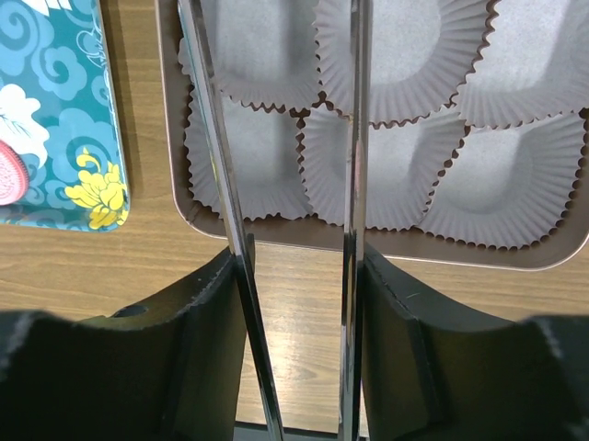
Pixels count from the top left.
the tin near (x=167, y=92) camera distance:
0.15 m
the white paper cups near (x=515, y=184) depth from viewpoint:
0.19 m
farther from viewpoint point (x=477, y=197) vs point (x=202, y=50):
Point (x=477, y=197)
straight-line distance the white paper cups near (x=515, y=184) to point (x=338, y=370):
0.19 m
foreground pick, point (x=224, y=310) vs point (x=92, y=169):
Point (x=224, y=310)
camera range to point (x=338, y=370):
0.28 m
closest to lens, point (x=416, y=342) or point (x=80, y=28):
Point (x=416, y=342)
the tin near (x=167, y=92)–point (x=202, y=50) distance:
0.06 m
